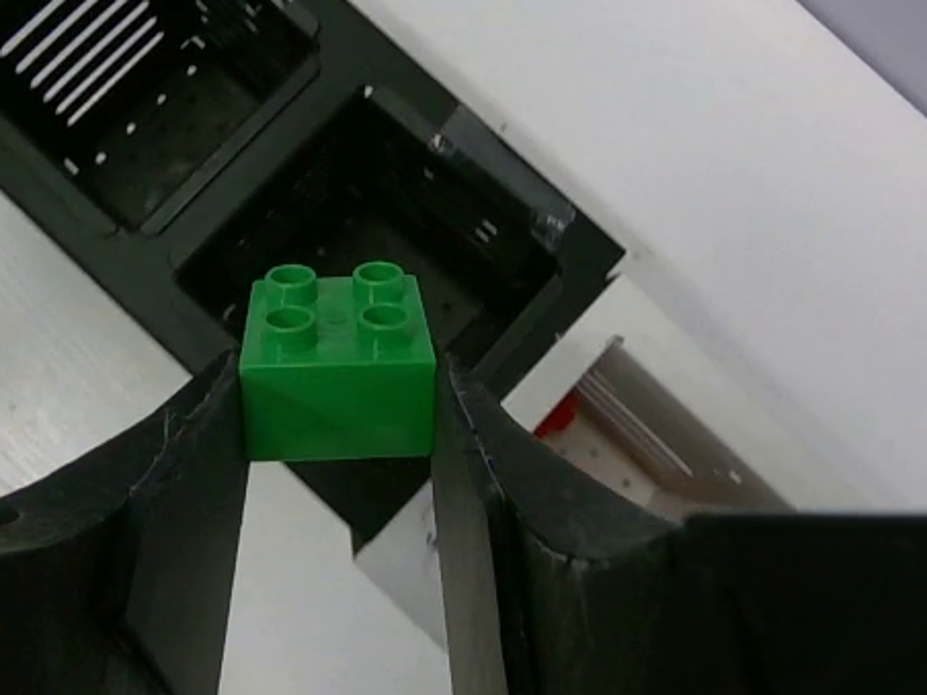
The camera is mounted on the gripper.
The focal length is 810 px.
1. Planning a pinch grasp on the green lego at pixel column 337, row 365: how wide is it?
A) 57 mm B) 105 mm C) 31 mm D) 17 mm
C
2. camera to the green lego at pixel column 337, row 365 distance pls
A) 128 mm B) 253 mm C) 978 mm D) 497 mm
A
